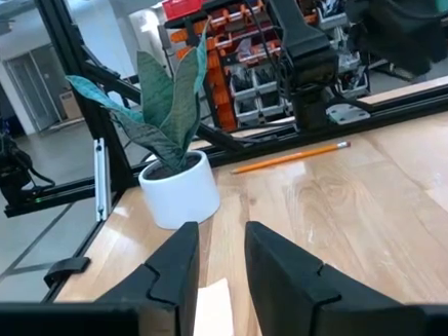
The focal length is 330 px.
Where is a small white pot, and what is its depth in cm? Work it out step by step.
Pixel: (182, 198)
Opposite edges: (145, 202), (213, 181)
Apparent size = sqrt((213 - 145)^2 + (202 - 181)^2) = 71 px
Real size: about 9.5 cm
Distance from the camera = focal length * real size / apparent size = 330 * 9.5 / 71 = 44.2 cm
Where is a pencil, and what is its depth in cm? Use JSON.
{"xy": [342, 145], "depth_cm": 50.6}
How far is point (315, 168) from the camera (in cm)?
47.4
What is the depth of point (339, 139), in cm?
54.1
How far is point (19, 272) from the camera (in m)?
2.28
